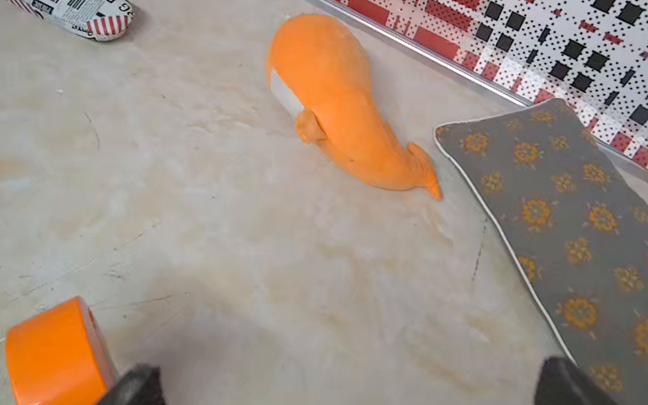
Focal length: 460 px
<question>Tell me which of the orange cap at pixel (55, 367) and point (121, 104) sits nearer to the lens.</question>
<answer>the orange cap at pixel (55, 367)</answer>
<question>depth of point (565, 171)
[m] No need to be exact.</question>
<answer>0.44 metres</answer>
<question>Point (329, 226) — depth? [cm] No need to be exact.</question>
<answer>44 centimetres</answer>
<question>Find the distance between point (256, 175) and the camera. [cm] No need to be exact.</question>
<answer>46 centimetres</answer>
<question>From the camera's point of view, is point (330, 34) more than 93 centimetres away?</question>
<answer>no</answer>
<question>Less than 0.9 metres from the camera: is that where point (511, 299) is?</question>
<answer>yes</answer>
